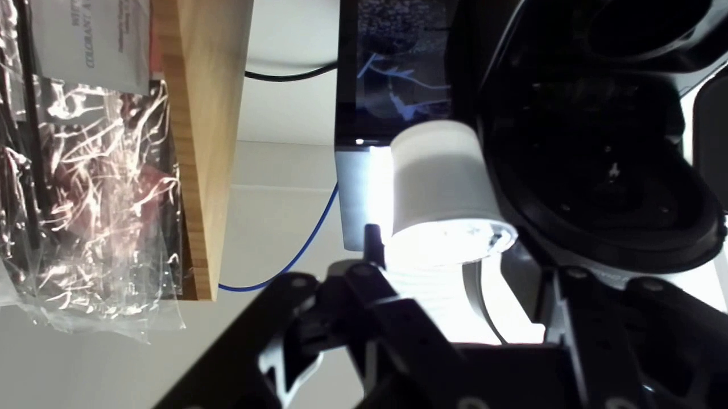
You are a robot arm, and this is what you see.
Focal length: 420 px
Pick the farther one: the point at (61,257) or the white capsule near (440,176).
The point at (61,257).
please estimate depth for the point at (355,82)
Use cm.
24.3 cm.
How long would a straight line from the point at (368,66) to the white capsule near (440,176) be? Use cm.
12.1 cm.
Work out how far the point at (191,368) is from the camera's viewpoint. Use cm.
8.6 cm.
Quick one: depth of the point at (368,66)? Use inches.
9.7 in.
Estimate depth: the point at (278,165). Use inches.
34.4 in.
